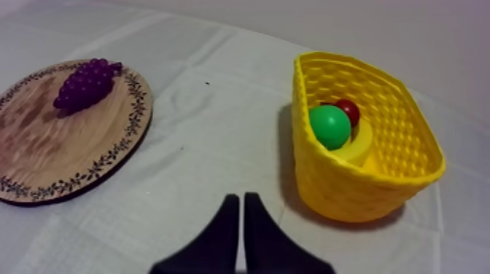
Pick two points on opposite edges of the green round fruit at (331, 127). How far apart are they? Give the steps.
Real span: about 6.2 cm
Opposite edges: (322, 105), (340, 147)
Apparent span = sqrt((340 - 322)^2 + (147 - 105)^2) = 46 px
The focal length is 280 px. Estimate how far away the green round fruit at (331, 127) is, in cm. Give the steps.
Depth = focal length * real span / apparent span = 280 * 6.2 / 46 = 37.7 cm
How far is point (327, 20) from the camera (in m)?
0.593
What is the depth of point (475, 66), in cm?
51.5
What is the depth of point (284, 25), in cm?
63.2
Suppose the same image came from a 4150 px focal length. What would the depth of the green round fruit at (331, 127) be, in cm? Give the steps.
Depth = focal length * real span / apparent span = 4150 * 6.2 / 46 = 559.3 cm
